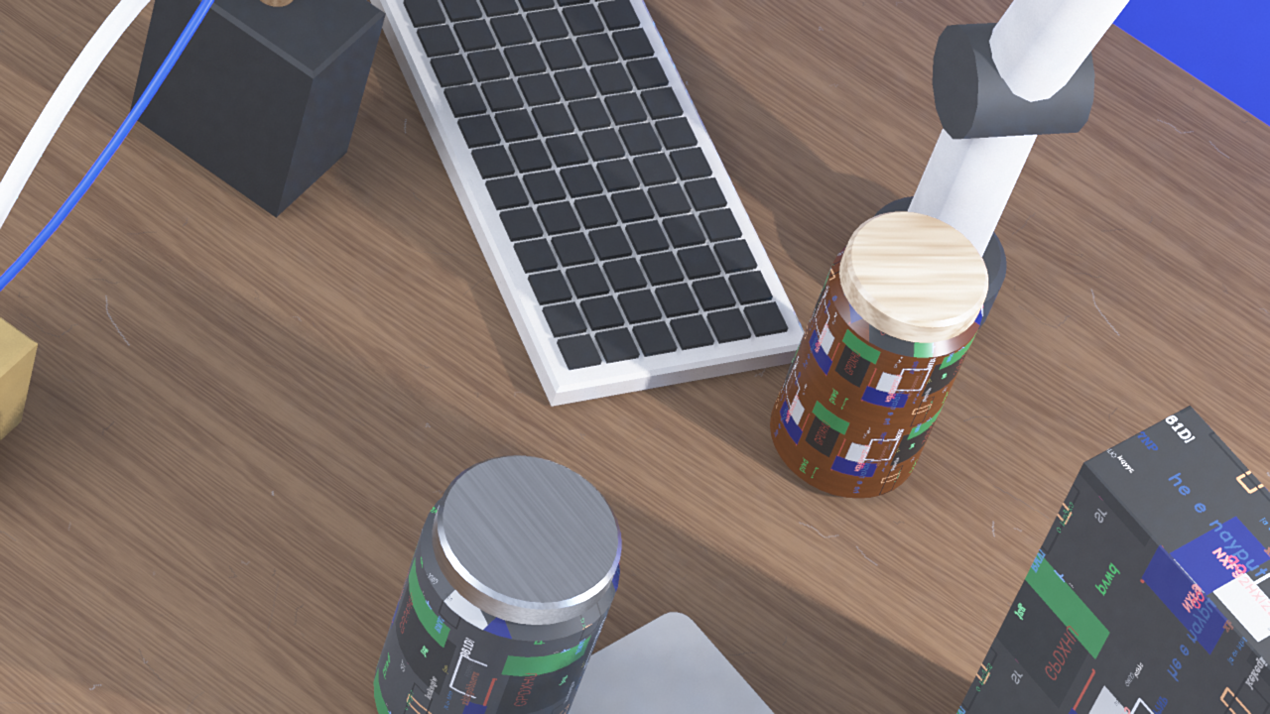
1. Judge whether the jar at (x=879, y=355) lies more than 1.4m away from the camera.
yes
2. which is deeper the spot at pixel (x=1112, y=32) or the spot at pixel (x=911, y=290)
the spot at pixel (x=1112, y=32)
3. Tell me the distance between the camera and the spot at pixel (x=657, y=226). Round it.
about 2.2m
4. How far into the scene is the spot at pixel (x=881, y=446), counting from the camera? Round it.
about 2.1m
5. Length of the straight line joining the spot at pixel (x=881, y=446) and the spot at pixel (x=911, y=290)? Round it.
about 0.1m
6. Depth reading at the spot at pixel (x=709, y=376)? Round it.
about 2.2m
